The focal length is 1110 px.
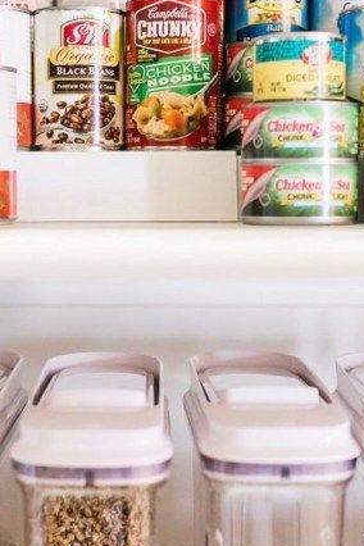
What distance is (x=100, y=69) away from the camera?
0.94 meters

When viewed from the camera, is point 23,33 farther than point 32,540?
Yes

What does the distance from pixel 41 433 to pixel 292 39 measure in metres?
0.36

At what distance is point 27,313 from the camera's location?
1166 mm

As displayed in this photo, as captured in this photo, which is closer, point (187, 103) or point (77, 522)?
point (77, 522)

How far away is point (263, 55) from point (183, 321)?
0.38 meters

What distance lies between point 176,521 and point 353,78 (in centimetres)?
48

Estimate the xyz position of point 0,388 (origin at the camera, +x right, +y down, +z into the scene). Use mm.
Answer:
(-141, 90, 855)

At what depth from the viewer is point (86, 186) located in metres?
0.95

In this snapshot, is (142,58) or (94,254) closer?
(94,254)

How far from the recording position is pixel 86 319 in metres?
1.17

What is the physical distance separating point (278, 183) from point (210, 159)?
0.12 meters

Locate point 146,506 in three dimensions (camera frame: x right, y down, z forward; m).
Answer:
(-0.02, 0.16, 0.77)

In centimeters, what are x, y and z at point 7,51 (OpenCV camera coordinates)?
(-15, -18, 92)

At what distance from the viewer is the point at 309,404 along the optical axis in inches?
31.7

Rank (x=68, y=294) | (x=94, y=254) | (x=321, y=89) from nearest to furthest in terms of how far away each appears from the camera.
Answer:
(x=94, y=254)
(x=321, y=89)
(x=68, y=294)

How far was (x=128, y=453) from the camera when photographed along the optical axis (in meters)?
0.74

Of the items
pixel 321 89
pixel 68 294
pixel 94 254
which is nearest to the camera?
pixel 94 254

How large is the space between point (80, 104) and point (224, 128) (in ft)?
0.43

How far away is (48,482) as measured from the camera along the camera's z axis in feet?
2.45

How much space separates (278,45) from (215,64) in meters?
0.11

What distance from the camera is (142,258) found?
28.5 inches

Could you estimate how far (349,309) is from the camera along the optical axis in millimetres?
1172
